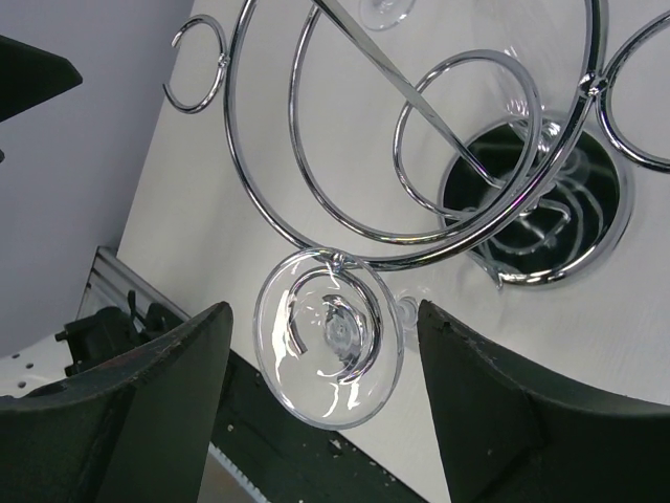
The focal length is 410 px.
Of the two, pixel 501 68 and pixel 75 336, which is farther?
pixel 75 336

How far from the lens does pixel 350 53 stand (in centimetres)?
46.3

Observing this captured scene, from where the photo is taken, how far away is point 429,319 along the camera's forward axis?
0.130 metres

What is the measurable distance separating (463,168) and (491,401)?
0.312 meters

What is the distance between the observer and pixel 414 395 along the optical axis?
0.379 metres

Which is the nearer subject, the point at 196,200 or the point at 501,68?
the point at 501,68

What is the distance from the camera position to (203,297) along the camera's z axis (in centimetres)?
55.9

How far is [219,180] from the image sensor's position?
56.8 cm

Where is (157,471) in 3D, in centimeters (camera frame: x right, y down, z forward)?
(-3.6, 4.4, 8.4)

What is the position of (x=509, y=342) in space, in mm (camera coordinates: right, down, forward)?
(144, 72, 338)

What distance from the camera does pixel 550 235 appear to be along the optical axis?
1.046 ft

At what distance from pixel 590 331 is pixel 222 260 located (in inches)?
16.57

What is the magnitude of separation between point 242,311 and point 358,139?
0.252 metres

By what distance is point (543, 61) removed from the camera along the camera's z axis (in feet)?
1.135

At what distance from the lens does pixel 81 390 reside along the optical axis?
0.072m

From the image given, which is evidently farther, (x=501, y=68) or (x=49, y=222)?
(x=49, y=222)

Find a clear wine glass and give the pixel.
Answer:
[330,350]

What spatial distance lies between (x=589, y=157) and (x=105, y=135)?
0.694 meters
